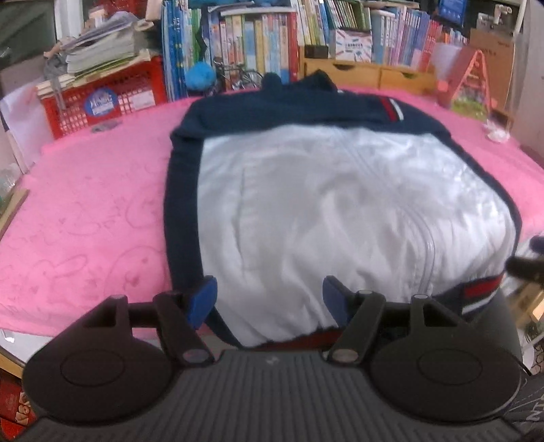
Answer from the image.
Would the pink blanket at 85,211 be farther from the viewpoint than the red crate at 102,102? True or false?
False

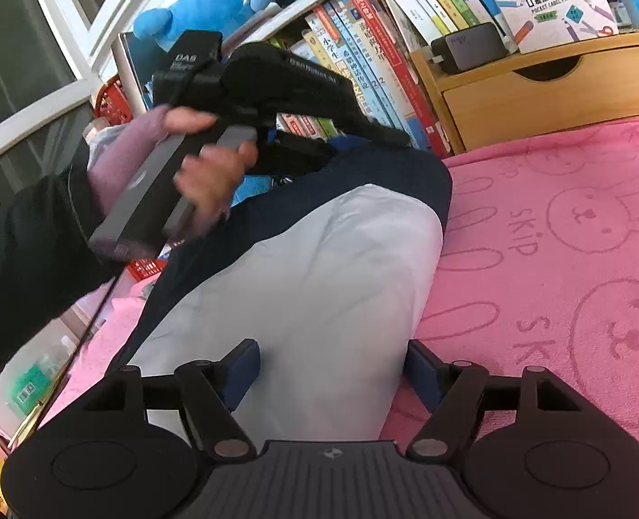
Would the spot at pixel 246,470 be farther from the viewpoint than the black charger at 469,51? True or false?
False

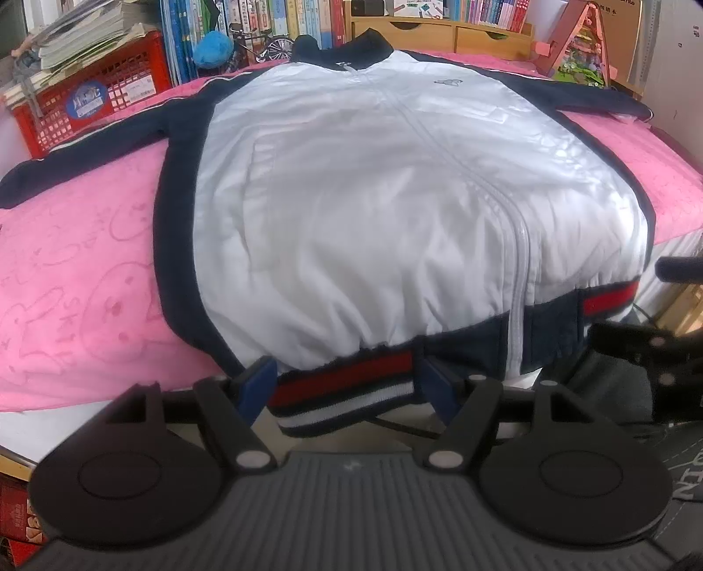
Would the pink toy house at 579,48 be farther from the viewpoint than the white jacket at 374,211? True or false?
True

